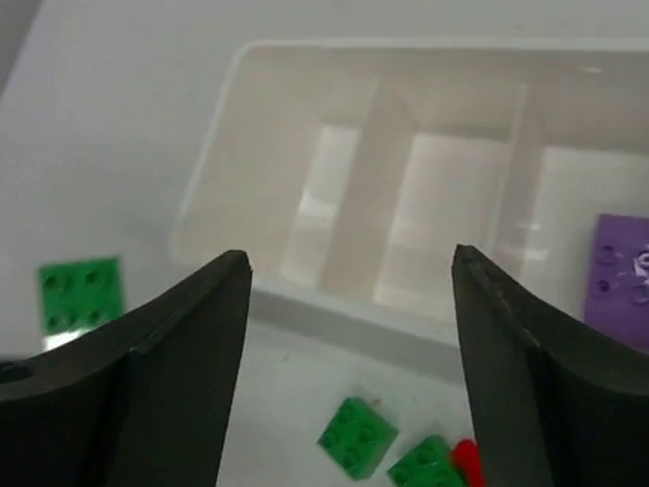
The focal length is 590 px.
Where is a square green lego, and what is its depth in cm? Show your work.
Location: (357, 438)
Endpoints: (333, 418), (381, 461)
Span in pixels = sqrt((381 - 333)^2 + (461 - 418)^2) = 64 px
Physical span ≈ 3.5 cm
Depth = focal length * physical span / span in pixels = 590 * 3.5 / 64 = 32.3 cm
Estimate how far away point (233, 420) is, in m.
0.386
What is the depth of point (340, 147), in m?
0.416
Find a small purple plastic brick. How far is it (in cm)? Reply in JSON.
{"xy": [627, 273], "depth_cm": 26.7}
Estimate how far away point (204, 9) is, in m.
0.539
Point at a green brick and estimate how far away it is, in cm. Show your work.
Location: (80, 291)
Endpoints: (42, 300), (120, 290)
Span in pixels = sqrt((120 - 42)^2 + (300 - 290)^2) = 79 px
Physical span ≈ 3.0 cm
Depth = focal length * physical span / span in pixels = 590 * 3.0 / 79 = 22.4 cm
